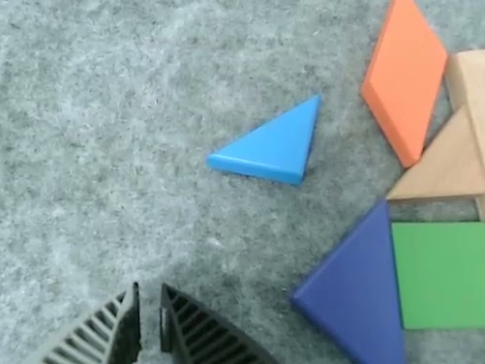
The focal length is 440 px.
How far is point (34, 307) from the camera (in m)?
0.155
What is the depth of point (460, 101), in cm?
15.9
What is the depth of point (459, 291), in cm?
14.7
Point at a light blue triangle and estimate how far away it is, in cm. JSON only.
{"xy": [272, 149], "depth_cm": 15.5}
